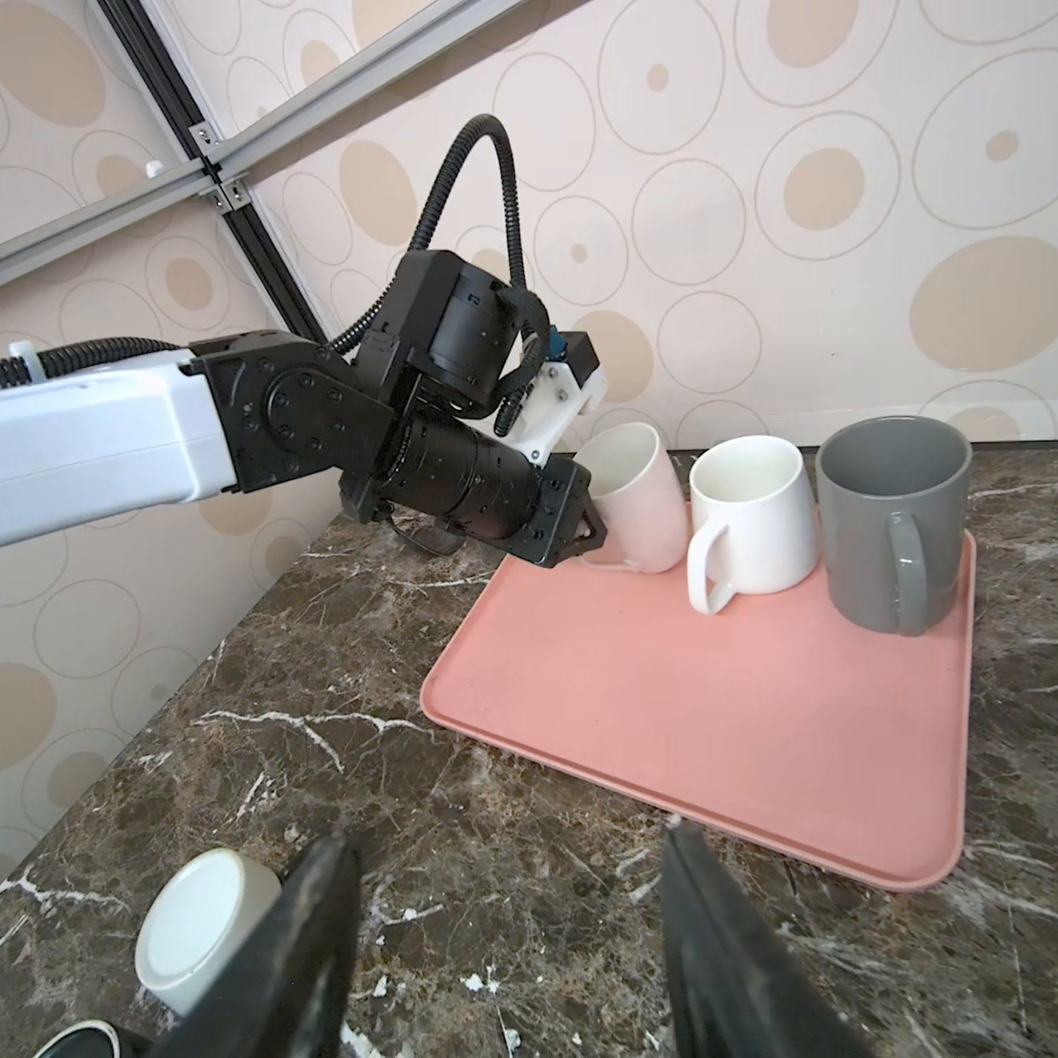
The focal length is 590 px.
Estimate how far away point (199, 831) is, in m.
0.51
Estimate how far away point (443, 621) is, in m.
0.59
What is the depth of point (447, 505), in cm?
33.7
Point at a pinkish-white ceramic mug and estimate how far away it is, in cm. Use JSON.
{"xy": [635, 500], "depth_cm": 46.9}
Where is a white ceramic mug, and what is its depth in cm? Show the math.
Location: (754, 522)
Edges: (750, 435), (754, 594)
Apparent size = sqrt((754 - 750)^2 + (594 - 435)^2) = 159 px
True size: about 11.6 cm
Distance = focal length * true size / apparent size = 590 * 11.6 / 159 = 43.0 cm
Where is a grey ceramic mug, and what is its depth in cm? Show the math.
Location: (890, 522)
Edges: (894, 416), (894, 632)
Apparent size = 632 - 416 = 216 px
True size: about 13.3 cm
Distance = focal length * true size / apparent size = 590 * 13.3 / 216 = 36.3 cm
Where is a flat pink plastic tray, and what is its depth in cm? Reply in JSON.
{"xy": [718, 698], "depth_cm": 41.4}
